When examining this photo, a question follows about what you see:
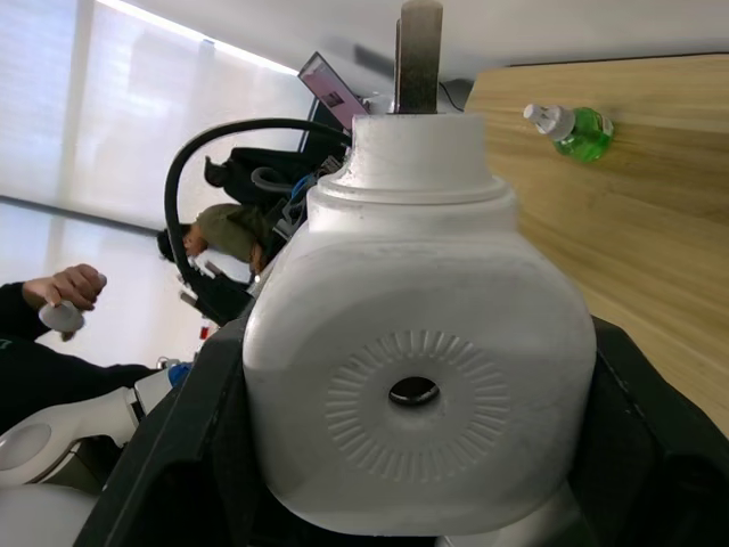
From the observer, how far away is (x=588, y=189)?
1.313 feet

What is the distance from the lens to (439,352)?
0.068 metres

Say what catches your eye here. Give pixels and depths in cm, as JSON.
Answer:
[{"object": "heater", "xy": [416, 375], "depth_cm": 7.0}]

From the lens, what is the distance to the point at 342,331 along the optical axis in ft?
0.216

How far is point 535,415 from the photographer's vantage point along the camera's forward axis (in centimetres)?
7.0

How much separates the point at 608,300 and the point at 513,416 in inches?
13.08

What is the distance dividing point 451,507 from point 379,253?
0.147ft

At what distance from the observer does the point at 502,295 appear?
0.212 feet

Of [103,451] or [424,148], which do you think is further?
[103,451]

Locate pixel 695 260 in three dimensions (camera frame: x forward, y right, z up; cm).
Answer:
(29.9, 22.7, 0.9)

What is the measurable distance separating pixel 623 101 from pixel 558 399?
16.16 inches

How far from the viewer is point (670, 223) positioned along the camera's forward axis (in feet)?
1.055

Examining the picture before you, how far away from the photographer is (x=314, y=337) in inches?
2.59

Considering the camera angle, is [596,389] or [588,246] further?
[588,246]

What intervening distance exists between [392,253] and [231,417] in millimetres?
34

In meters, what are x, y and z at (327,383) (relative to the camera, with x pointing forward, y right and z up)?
(0.069, -0.005, -0.017)

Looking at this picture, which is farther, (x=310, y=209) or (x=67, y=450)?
(x=67, y=450)

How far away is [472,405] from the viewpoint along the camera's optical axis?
71 mm
